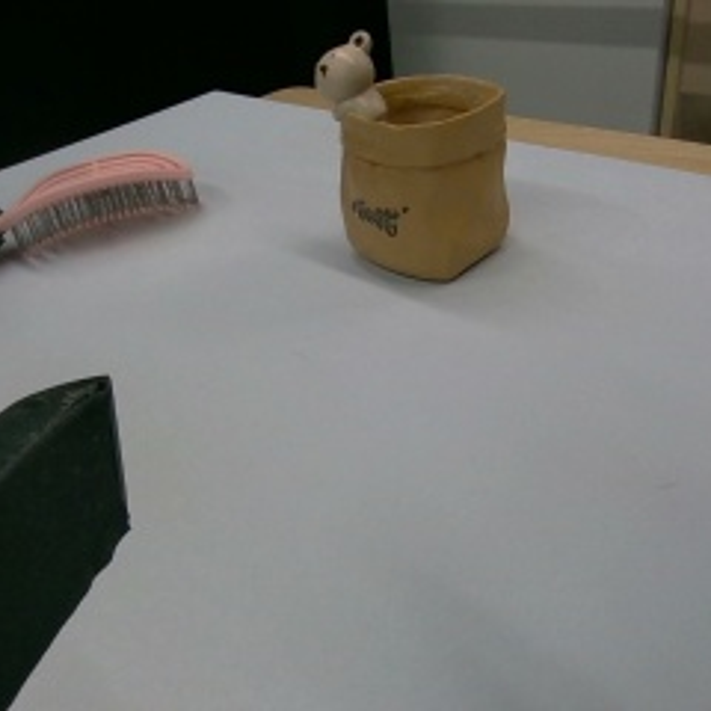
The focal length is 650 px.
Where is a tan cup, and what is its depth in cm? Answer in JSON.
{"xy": [425, 205], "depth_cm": 28.7}
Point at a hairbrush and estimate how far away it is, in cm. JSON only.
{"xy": [122, 185], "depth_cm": 40.8}
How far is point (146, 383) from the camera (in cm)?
28.0
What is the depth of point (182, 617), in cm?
18.5
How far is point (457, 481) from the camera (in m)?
0.21
